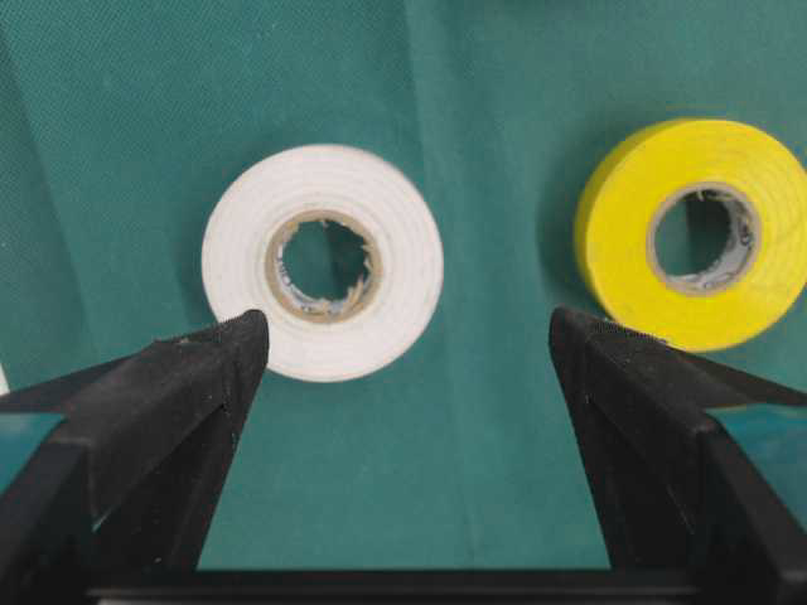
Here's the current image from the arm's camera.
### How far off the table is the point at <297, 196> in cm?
1.8 cm.

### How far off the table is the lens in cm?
26.8 cm.

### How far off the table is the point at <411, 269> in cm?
1.9 cm.

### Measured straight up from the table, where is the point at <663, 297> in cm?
1.8 cm.

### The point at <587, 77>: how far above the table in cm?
0.0 cm.

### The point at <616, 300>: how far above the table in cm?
1.8 cm.

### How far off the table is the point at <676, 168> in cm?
1.8 cm.

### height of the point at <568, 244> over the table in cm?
0.0 cm.

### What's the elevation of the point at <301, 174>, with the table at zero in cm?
1.8 cm.

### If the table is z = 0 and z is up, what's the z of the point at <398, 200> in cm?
1.9 cm.

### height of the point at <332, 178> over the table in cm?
1.8 cm.

